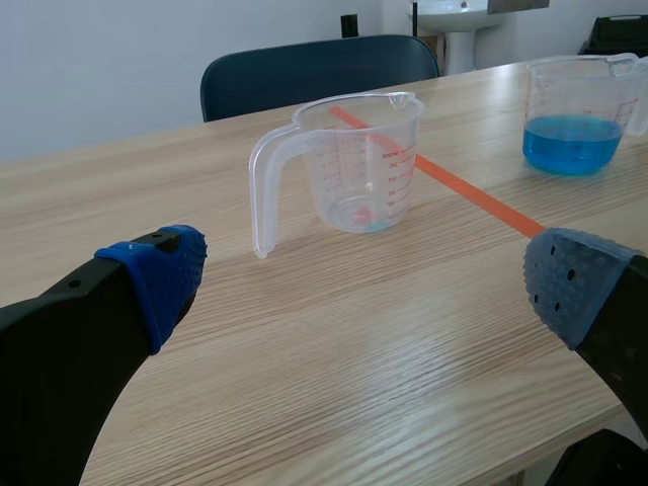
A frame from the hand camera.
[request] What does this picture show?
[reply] Two clear plastic measuring cups, one holding blue liquid, sit on a wooden table with an orange-red strip across it, with gripper fingers at both sides and a dark chair behind.
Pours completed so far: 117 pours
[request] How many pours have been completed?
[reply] 117 pours
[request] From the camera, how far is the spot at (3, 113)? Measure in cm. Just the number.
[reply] 127.9
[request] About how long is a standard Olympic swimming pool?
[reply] A standard Olympic swimming pool is 50 metres long.
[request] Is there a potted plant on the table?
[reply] No, there isn't.
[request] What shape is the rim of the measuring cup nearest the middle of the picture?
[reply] Round, with a pouring spout
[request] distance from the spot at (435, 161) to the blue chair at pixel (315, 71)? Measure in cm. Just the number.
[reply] 39.9
